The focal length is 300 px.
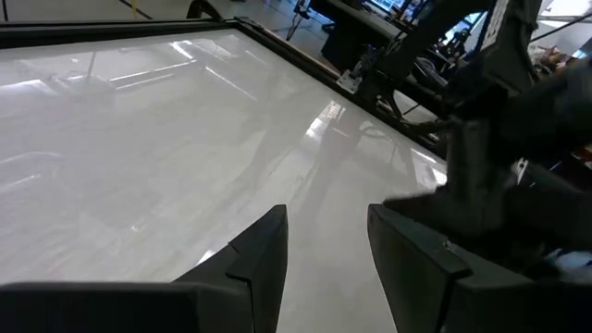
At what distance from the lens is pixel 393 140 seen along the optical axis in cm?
63.2

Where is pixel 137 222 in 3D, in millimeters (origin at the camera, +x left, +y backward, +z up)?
(121, -224, -40)

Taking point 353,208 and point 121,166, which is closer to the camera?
point 121,166

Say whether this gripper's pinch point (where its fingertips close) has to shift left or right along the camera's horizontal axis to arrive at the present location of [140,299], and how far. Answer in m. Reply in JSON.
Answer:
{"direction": "left", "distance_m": 0.029}

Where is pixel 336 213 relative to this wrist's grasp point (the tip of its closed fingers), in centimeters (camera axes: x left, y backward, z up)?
(-3.4, -23.9, -3.2)

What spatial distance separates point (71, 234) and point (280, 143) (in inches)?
10.10

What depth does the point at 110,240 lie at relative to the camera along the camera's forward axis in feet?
0.67

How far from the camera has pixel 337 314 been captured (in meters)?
0.25

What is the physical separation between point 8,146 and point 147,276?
0.15 metres

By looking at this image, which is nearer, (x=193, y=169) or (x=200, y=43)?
(x=193, y=169)

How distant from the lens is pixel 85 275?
182 mm

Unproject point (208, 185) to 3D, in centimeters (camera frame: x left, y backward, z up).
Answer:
(8.6, -28.7, -1.5)

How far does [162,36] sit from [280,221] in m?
0.50

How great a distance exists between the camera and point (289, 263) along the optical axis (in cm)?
26.3

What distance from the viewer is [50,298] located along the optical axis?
0.04 meters

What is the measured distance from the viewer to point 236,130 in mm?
378

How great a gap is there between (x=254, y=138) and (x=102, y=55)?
0.683 feet

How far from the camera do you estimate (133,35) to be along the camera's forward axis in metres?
0.44

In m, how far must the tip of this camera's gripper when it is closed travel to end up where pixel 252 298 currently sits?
0.05

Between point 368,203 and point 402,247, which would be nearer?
point 402,247

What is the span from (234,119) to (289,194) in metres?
0.14

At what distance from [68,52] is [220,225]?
0.27 metres

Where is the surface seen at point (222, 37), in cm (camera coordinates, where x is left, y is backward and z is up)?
(15.5, -60.8, 26.9)

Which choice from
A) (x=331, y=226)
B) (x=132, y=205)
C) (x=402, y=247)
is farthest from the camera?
(x=331, y=226)

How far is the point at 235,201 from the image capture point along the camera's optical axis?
288 millimetres

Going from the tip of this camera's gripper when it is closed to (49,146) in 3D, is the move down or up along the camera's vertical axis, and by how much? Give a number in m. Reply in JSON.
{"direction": "up", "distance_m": 0.037}

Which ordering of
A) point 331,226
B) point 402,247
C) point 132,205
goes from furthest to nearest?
point 331,226 → point 132,205 → point 402,247
